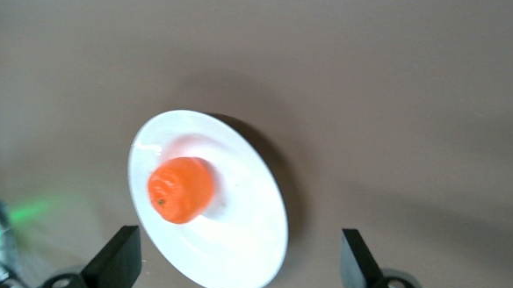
The left/right displacement of the orange relative to the tool tip is 3.1 inches left.
The gripper is lined up with the plate @ (231, 250) once it moves 1.1 inches left and 5.3 inches down.
Along the gripper's pointing direction, the orange lies ahead of the fingertips by 8.0 inches.
